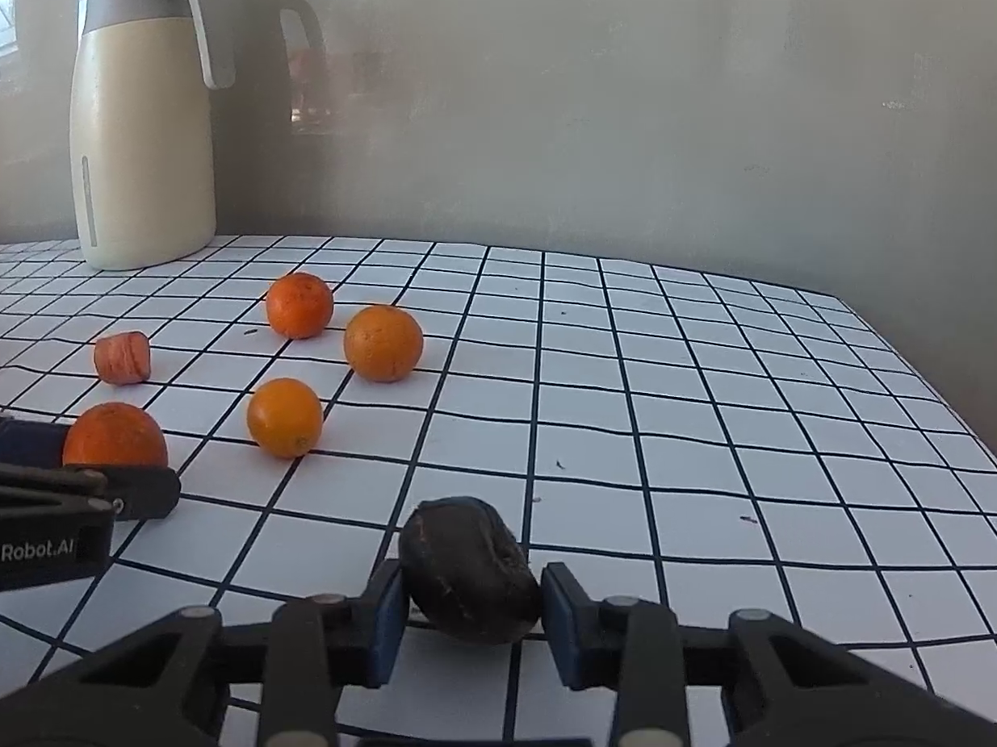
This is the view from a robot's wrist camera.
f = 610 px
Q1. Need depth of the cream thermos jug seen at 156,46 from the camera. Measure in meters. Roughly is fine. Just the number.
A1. 0.36

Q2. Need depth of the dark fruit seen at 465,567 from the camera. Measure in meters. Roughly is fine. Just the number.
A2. 0.13

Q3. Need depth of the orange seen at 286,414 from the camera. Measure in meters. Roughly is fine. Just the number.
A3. 0.23

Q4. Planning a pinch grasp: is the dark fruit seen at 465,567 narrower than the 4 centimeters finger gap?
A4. yes

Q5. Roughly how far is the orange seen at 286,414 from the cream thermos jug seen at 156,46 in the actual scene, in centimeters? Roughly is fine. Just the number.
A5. 38

